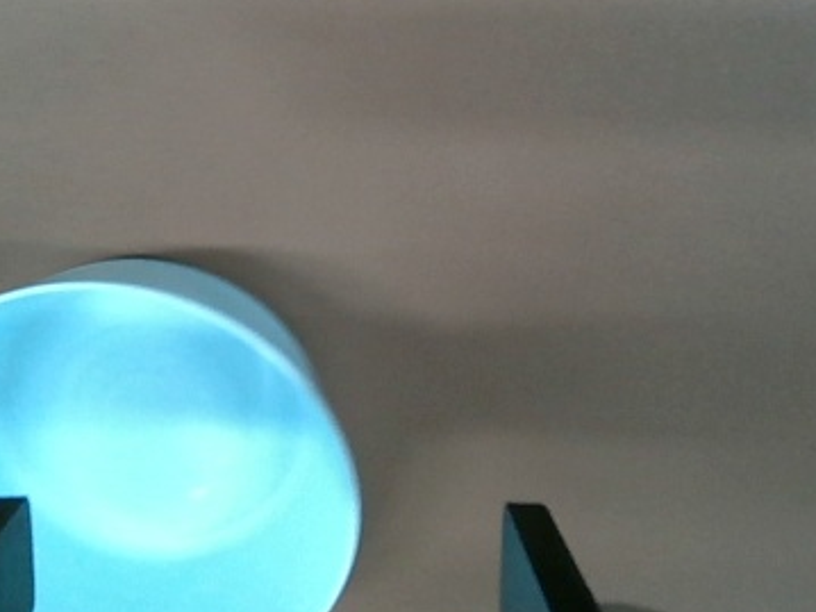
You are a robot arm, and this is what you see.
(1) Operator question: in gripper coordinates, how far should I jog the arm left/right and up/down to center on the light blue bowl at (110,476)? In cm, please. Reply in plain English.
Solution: The in-plane displacement from the gripper axis to the light blue bowl at (110,476) amounts to 5.3 centimeters left and 2.8 centimeters down.
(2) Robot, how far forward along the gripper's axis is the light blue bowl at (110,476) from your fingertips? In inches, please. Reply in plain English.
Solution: Measured along the approach axis, the fingertips are short of the light blue bowl at (110,476) by 3.4 inches.
